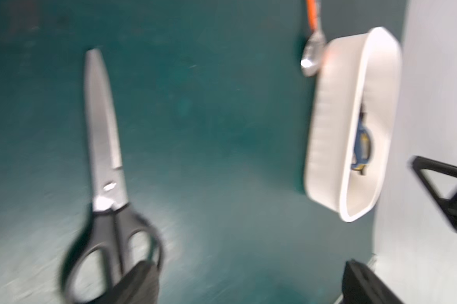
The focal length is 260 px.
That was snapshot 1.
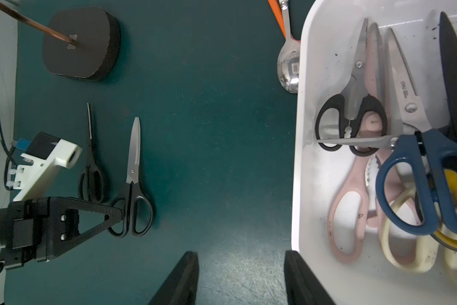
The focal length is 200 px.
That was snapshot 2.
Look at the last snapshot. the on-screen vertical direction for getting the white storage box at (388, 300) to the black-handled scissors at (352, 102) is up
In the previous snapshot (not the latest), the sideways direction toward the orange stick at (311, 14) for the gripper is right.
